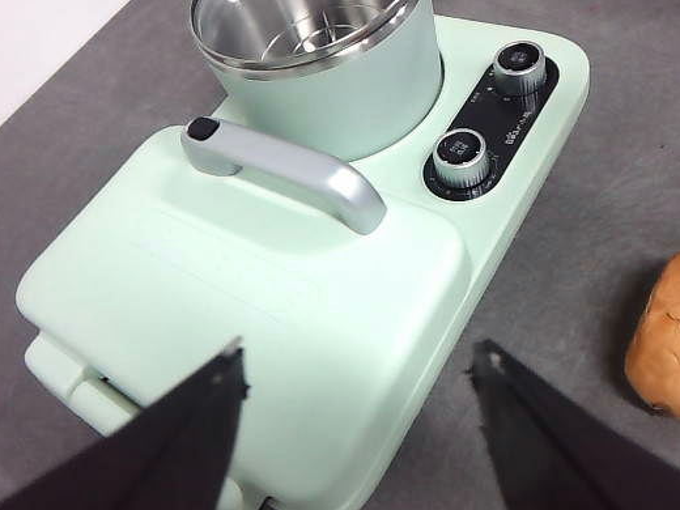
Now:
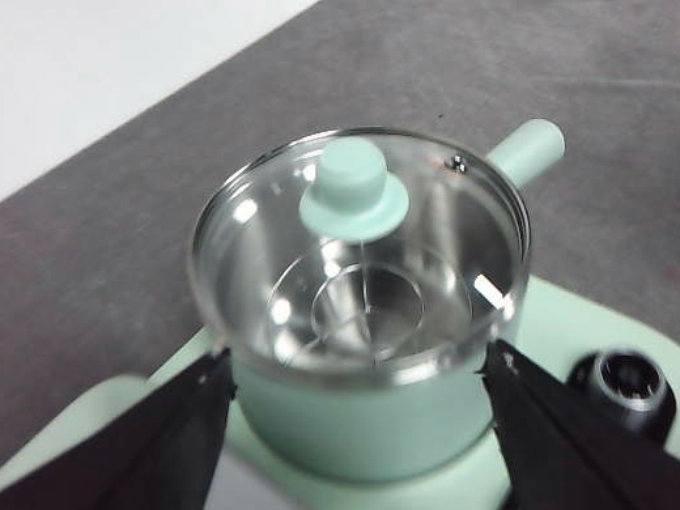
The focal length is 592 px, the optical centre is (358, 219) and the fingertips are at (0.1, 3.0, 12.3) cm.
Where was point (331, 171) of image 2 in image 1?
out of view
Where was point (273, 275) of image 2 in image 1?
[263, 43]
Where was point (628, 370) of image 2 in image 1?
[518, 54]
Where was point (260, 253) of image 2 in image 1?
[249, 26]
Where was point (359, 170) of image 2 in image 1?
out of view
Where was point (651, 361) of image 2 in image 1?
[534, 44]
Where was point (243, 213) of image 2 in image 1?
out of view
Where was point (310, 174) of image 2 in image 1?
out of view
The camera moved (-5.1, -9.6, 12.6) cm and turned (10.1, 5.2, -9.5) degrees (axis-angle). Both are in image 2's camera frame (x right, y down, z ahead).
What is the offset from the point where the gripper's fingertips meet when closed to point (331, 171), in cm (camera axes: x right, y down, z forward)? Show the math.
In image 1: out of view, so can't triangulate
Estimated depth ~ 24.9 cm
Right of the camera = (x - centre x) * depth / focal length = (331 - 358) * 24.9 / 592 = -1.1 cm
Down from the camera = (y - centre y) * depth / focal length = (171 - 219) * 24.9 / 592 = -2.0 cm
From the fingertips = (right, down, depth) - fingertips = (-1.1, -2.0, 24.9) - (0.1, 3.0, 12.3) = (-1.2, -5.0, 12.6) cm
Is that point where the fingertips would close? no
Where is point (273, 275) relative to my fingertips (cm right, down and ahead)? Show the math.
In image 1: (263, 43)
Lens distortion: small
Corrected for the turn = (263, 43) rotated by (-10.1, -5.2, 9.5) degrees = (233, 133)
Disparity in y = 133 - 275 = -142 px
Pixels from centre = 133 - 219 = -86 px
Depth = (focal length * move down - pixels from centre * move ahead) / disparity = (592 * (-9.6) - (-86) * 12.6) / (-142) = (-5683.2 - (-1083.6)) / (-142) = -4599.6 / (-142) = 32.4 cm
Right of the camera = (x - centre x) * depth / focal length = (273 - 358) * 32.4 / 592 = -4.7 cm
Down from the camera = (y - centre y) * depth / focal length = (275 - 219) * 32.4 / 592 = 3.1 cm
From the fingertips = (right, down, depth) - fingertips = (-4.7, 3.1, 32.4) - (0.1, 3.0, 12.3) = (-4.8, 0.1, 20.1) cm
Is that point where the fingertips would close? no
